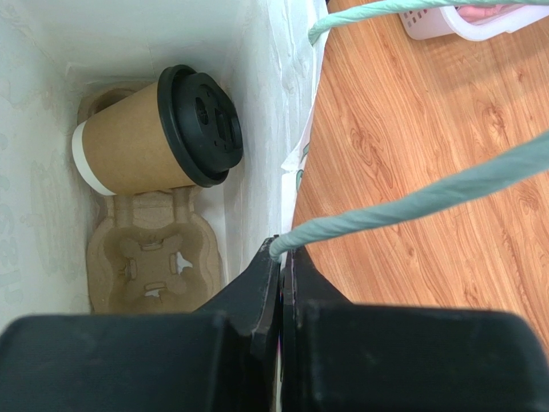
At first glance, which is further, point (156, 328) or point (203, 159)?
point (203, 159)

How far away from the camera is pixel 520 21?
1.129 ft

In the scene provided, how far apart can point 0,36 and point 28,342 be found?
218 mm

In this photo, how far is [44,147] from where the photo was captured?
0.232 metres

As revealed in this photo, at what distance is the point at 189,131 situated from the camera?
0.213 m

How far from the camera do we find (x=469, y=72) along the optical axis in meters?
0.454

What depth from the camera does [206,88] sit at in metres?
0.225

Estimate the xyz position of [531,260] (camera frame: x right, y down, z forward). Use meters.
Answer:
(0.344, 0.073, 0.483)

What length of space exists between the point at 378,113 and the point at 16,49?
34.3cm

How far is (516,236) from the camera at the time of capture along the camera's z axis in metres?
0.475

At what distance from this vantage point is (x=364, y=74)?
0.417m

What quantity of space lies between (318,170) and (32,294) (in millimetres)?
283

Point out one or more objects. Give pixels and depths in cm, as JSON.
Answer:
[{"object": "takeout coffee", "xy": [152, 138], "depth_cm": 21.7}, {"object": "pulp carrier", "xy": [152, 258], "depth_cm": 30.1}]

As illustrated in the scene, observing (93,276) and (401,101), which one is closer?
(93,276)

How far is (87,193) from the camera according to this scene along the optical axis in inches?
11.04

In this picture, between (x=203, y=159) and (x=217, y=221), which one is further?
(x=217, y=221)

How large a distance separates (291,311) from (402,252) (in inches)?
15.21

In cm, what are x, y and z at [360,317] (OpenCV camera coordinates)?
(0.8, 1.0, 3.4)
